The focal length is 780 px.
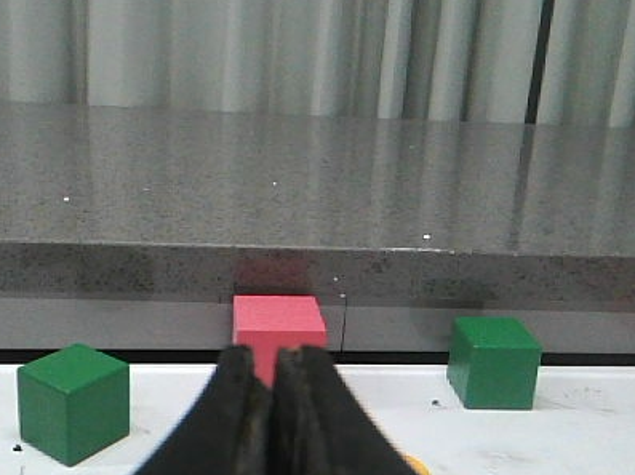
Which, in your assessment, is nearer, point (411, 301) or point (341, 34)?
point (411, 301)

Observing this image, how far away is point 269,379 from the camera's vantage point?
20.36 inches

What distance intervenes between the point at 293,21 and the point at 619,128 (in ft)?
1.715

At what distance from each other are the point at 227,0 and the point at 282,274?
0.659 metres

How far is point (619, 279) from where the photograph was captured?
2.005ft

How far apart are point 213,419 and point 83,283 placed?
1.631ft

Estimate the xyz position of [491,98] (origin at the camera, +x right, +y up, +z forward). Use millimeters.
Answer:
(269, 215, 1226)

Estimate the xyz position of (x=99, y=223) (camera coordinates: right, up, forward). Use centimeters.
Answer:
(-16.8, 1.1, 59.9)

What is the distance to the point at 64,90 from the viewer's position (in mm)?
1163

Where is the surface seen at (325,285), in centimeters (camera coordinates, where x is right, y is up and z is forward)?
(0.6, -3.6, 58.6)

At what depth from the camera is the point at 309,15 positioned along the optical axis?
3.783 feet

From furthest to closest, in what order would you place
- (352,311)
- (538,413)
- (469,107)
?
(469,107) > (352,311) > (538,413)

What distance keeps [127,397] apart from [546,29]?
3.134 feet

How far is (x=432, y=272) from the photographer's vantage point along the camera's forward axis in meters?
0.592

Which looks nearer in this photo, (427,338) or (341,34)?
(427,338)

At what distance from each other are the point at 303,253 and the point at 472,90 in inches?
29.82

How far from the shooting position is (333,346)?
2.000 feet

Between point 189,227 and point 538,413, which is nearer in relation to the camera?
point 538,413

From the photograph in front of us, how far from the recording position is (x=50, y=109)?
106.3cm

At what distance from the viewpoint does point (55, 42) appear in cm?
113.0

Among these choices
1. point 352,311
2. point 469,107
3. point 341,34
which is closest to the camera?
point 352,311

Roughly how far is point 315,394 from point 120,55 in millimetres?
1086

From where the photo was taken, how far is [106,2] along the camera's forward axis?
1.097 meters
